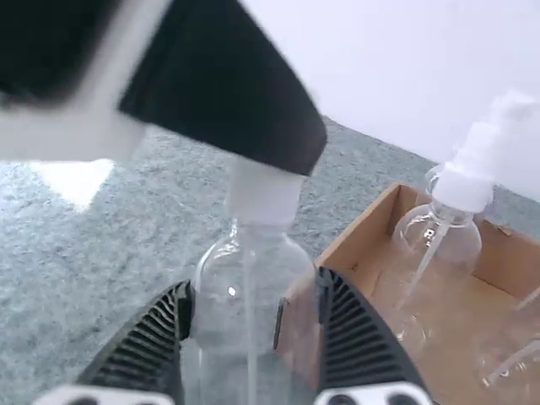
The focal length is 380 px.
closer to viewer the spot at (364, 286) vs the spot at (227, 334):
The spot at (227, 334)
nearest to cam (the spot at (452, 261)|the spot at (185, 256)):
The spot at (452, 261)
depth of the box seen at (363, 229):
10.1 in
